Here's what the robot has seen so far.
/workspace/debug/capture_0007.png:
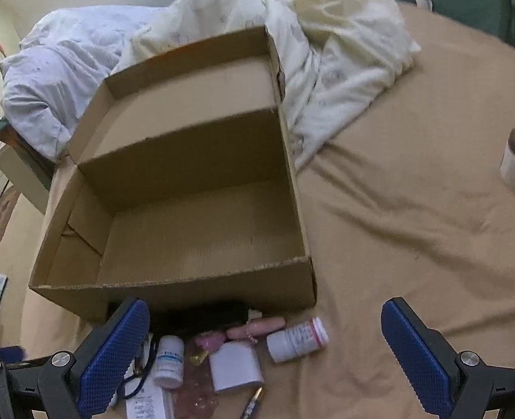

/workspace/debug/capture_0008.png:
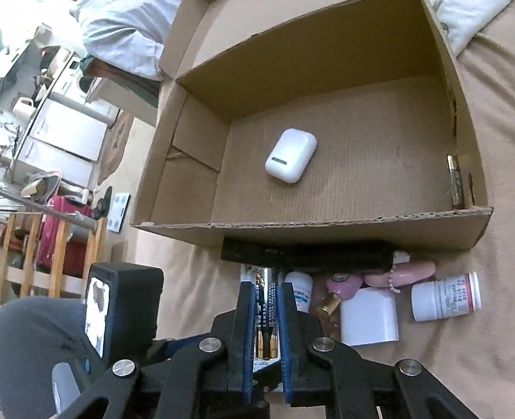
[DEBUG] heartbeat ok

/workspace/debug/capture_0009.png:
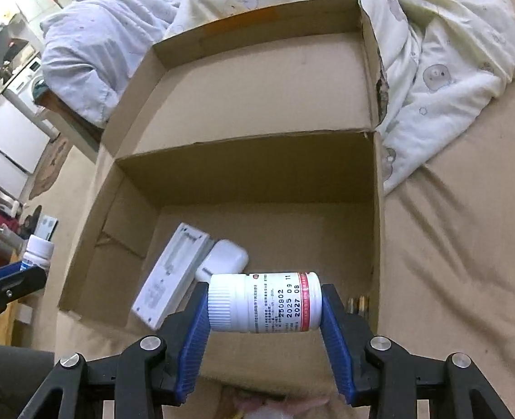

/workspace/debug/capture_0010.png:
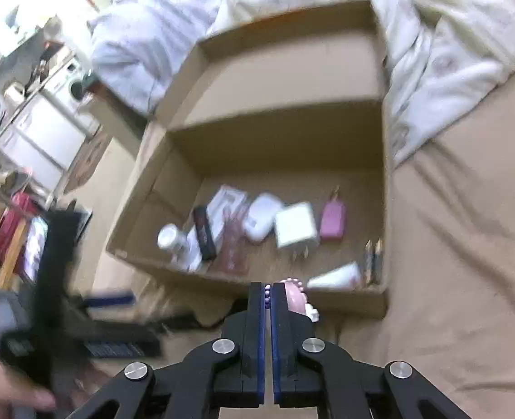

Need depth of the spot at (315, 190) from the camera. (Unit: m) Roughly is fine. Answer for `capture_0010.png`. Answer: 0.33
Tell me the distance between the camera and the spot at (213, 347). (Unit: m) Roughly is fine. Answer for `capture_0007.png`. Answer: 0.21
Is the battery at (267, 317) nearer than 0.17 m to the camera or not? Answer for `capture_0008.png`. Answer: yes
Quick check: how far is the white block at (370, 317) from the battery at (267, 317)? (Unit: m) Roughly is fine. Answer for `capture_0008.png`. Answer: 0.10
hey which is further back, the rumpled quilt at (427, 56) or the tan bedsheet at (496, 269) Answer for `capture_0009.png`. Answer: rumpled quilt
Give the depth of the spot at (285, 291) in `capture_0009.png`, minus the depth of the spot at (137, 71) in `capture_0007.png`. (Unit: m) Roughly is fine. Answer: -0.28
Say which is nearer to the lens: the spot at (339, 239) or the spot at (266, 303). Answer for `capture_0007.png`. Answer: spot at (266, 303)
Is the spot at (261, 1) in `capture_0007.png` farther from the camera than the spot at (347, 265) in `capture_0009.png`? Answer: yes
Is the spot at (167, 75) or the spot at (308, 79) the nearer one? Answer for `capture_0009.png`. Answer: spot at (308, 79)
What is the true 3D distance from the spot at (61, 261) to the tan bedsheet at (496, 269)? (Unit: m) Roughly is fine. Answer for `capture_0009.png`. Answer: 1.60
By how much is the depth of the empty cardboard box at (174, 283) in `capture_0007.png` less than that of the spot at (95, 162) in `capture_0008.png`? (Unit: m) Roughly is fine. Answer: 2.20
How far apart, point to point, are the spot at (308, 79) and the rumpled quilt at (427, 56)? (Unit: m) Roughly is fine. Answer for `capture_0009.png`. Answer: 0.19
